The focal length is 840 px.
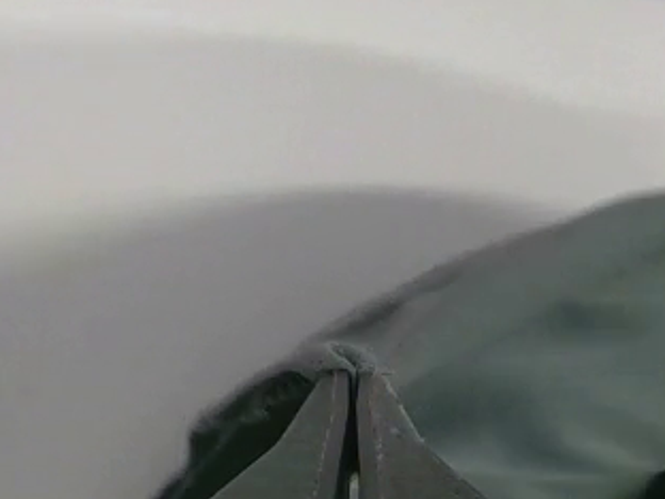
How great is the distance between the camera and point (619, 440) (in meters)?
0.27

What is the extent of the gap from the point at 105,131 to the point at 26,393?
4.74 inches

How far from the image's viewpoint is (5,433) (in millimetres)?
334

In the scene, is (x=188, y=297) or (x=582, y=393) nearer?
(x=582, y=393)

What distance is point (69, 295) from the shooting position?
0.36 m

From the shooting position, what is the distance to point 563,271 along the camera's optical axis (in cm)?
24.6

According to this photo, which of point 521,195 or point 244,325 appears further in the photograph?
point 521,195

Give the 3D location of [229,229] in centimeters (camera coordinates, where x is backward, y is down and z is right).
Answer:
(-40.2, -0.9, -4.9)

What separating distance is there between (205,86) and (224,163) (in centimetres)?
3.8

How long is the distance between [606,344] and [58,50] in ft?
0.87

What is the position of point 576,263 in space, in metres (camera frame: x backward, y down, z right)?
(-0.250, 0.004, 0.074)

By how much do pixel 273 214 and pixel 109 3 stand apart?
0.403ft

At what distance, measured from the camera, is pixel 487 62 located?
512 millimetres

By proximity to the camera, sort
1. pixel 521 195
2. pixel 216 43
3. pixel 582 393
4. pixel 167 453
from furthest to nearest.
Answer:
pixel 521 195 → pixel 216 43 → pixel 167 453 → pixel 582 393

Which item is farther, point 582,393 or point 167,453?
point 167,453

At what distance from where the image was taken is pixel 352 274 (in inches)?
17.01

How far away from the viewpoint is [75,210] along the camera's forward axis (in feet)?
1.21

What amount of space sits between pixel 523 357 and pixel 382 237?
20.9 cm

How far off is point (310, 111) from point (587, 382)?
230mm

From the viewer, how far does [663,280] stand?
0.906 feet

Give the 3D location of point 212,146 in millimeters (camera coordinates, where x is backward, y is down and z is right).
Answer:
(-407, -49, -57)

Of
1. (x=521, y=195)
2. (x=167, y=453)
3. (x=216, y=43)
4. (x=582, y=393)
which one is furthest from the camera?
(x=521, y=195)

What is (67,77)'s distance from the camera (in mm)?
377
